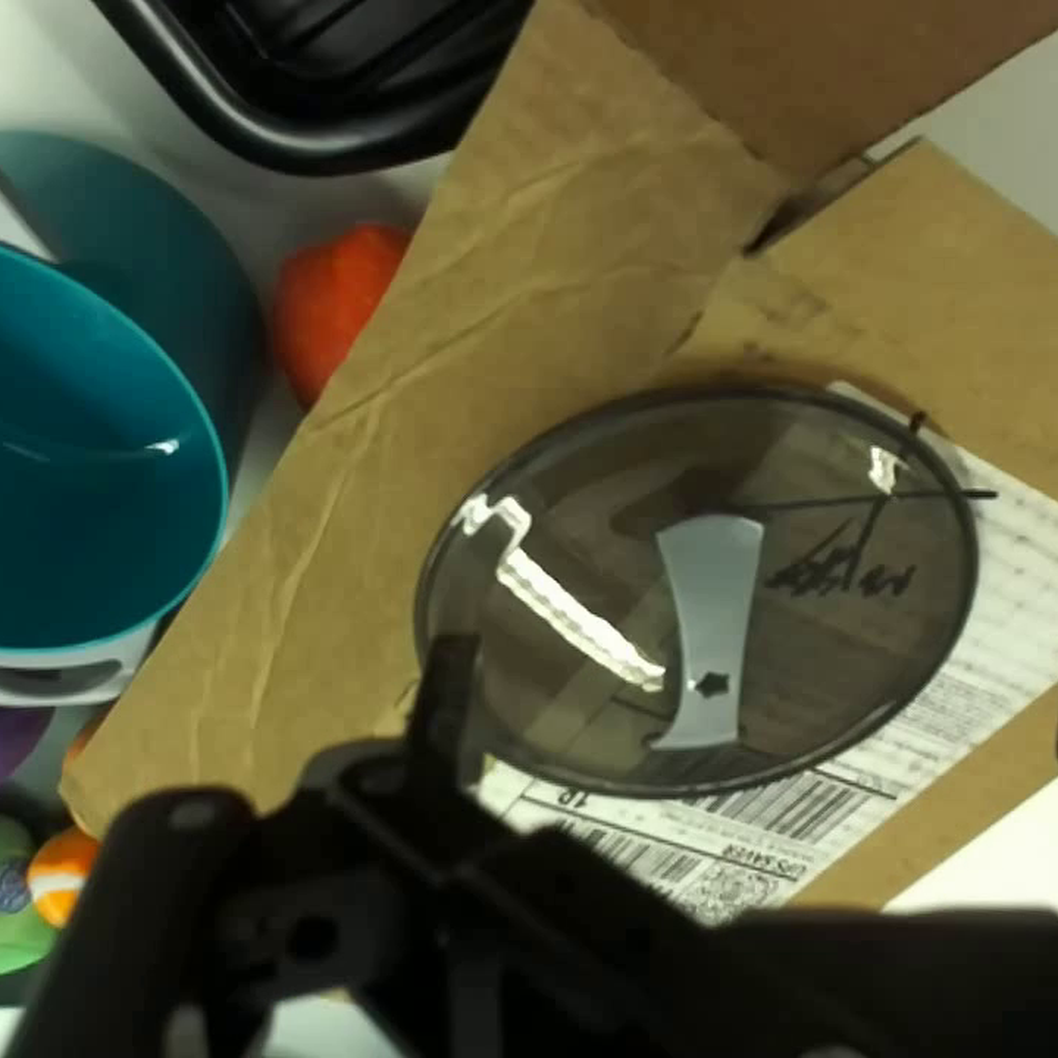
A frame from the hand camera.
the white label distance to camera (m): 0.274
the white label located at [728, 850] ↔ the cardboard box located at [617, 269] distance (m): 0.156
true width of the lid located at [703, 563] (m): 0.115
